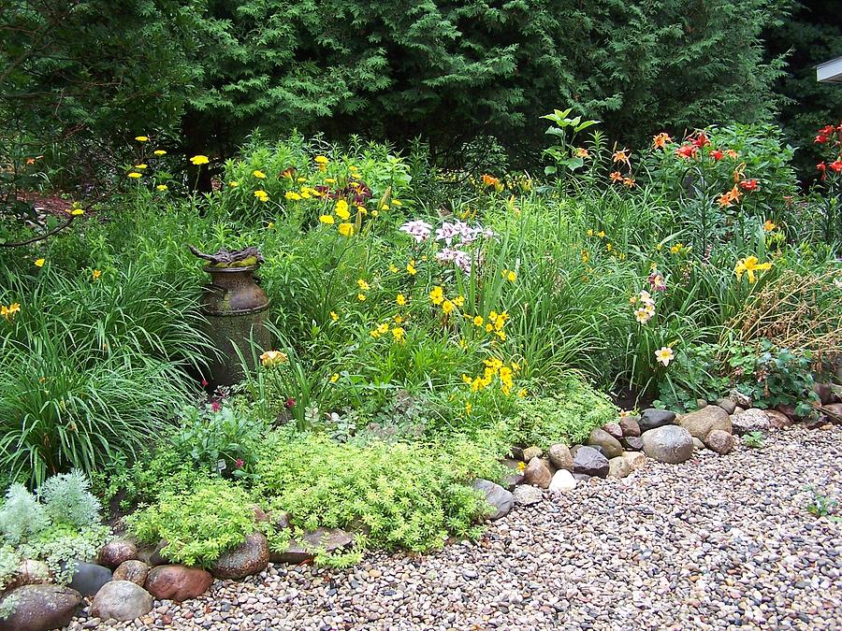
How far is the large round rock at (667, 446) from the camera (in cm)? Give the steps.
Endpoints: (642, 444), (693, 444)
Actual size ~ 23.6 cm
Size in pixels = 693 - 642 = 51 px
Focal length ~ 730 px
Depth = focal length * actual size / size in pixels = 730 * 23.6 / 51 = 337.8 cm
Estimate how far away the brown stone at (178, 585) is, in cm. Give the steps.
Endpoints: (145, 579), (211, 585)
Actual size ~ 20.6 cm
Size in pixels = sqrt((211 - 145)**2 + (585 - 579)**2) = 66 px
Depth = focal length * actual size / size in pixels = 730 * 20.6 / 66 = 227.8 cm
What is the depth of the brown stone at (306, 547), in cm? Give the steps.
Endpoints: (270, 561), (350, 532)
Actual size ~ 28.7 cm
Size in pixels = sqrt((350 - 270)**2 + (561 - 532)**2) = 85 px
Depth = focal length * actual size / size in pixels = 730 * 28.7 / 85 = 246.5 cm
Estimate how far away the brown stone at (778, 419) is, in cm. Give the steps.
Endpoints: (763, 410), (792, 424)
Actual size ~ 16.4 cm
Size in pixels = sqrt((792 - 763)**2 + (424 - 410)**2) = 32 px
Depth = focal length * actual size / size in pixels = 730 * 16.4 / 32 = 374.1 cm
